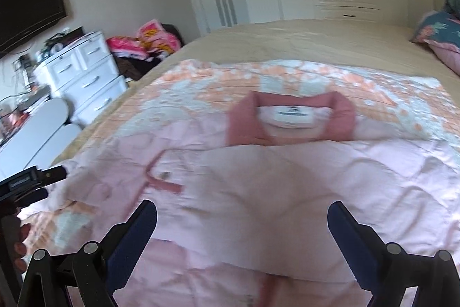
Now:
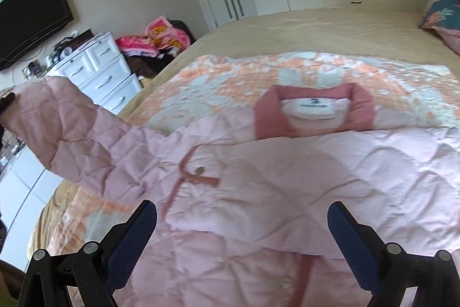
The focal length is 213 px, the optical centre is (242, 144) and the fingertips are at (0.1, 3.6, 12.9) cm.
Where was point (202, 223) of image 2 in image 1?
[161, 231]
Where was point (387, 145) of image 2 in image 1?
[367, 157]
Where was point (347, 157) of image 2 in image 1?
[322, 168]
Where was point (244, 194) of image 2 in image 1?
[206, 203]
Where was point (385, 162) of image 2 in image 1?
[364, 175]
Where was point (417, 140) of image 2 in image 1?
[401, 152]
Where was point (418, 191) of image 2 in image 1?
[401, 208]
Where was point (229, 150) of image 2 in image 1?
[196, 156]
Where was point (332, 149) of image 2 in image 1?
[306, 159]
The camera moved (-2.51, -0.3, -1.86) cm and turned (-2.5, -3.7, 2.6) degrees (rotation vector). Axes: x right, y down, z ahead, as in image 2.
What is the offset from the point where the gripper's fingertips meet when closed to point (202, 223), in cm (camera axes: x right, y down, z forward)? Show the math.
Match in image 1: (161, 231)
Lens distortion: too large to triangulate
Depth by eye ≈ 24.7 cm
Right of the camera ≈ -5.0 cm
Down from the camera ≈ 9.7 cm
Offset = (right, down, depth) - fingertips = (-5.0, 9.7, 24.7) - (0.1, 3.6, 12.9) = (-5.1, 6.1, 11.8) cm
Between the fingers? no
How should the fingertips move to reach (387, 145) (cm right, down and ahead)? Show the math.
Match in image 1: (367, 157)
Lens distortion: too large to triangulate
Depth by eye ≈ 23.9 cm
Right of the camera ≈ 19.6 cm
Down from the camera ≈ 0.2 cm
Offset = (right, down, depth) - fingertips = (19.6, 0.2, 23.9) - (0.1, 3.6, 12.9) = (19.5, -3.4, 11.0) cm
Between the fingers? no
